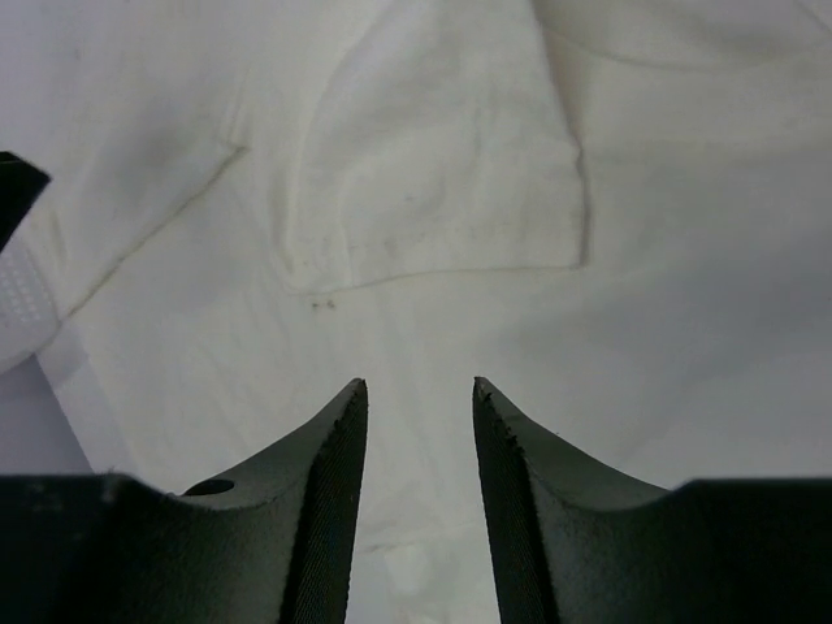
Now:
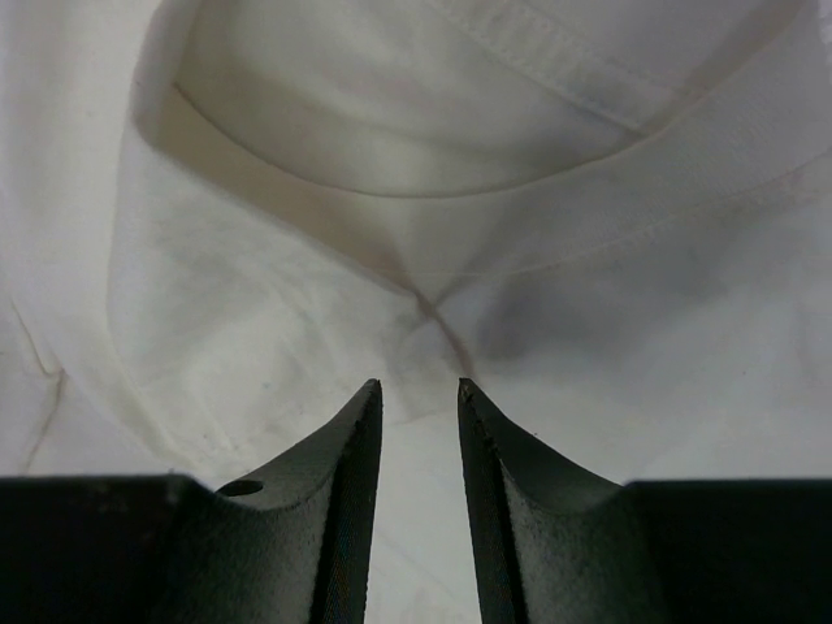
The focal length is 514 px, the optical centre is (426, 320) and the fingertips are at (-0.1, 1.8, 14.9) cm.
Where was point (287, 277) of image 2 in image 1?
[494, 91]
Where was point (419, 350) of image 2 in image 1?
[554, 204]
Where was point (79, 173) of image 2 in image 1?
out of view
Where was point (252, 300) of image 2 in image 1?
[448, 110]
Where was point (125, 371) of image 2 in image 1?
[302, 150]
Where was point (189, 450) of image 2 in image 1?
[300, 250]
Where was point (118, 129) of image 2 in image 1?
out of view
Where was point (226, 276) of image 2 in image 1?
[451, 65]
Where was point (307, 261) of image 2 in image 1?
[525, 75]
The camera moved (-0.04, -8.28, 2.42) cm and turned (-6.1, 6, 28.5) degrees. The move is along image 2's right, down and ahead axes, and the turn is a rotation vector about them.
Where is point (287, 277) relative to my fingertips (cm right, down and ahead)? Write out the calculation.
Same point in image 1: (494, 91)
Lens distortion: small
Without the rotation = (494, 91) rotated by (6.1, -6, -28.5) degrees = (306, 31)
Parallax in y = 31 - 277 = -246 px
Pixels from centre = 31 - 320 = -289 px
Depth = (focal length * move down - pixels from centre * move ahead) / parallax = (514 * (-8.28) - (-289) * 2.42) / (-246) = (-4255.92 - (-699.38)) / (-246) = -3556.54 / (-246) = 14.5 cm
Right of the camera = (x - centre x) * depth / focal length = (287 - 426) * 14.5 / 514 = -3.9 cm
Down from the camera = (y - centre y) * depth / focal length = (277 - 320) * 14.5 / 514 = -1.2 cm
Offset = (right, down, depth) - fingertips = (-3.9, -1.2, 14.5) - (-0.1, 1.8, 14.9) = (-3.8, -3.0, -0.4) cm
Between the fingers? no
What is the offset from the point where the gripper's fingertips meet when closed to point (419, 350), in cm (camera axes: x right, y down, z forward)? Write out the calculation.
Same point in image 1: (554, 204)
Lens distortion: small
Without the rotation = (554, 204) rotated by (6.1, -6, -28.5) degrees = (418, 114)
Parallax in y = 114 - 350 = -236 px
Pixels from centre = 114 - 320 = -206 px
Depth = (focal length * move down - pixels from centre * move ahead) / parallax = (514 * (-8.28) - (-206) * 2.42) / (-236) = (-4255.92 - (-498.52)) / (-236) = -3757.4 / (-236) = 15.9 cm
Right of the camera = (x - centre x) * depth / focal length = (419 - 426) * 15.9 / 514 = -0.2 cm
Down from the camera = (y - centre y) * depth / focal length = (350 - 320) * 15.9 / 514 = 0.9 cm
Offset = (right, down, depth) - fingertips = (-0.2, 0.9, 15.9) - (-0.1, 1.8, 14.9) = (-0.1, -0.9, 1.0) cm
Between the fingers? maybe
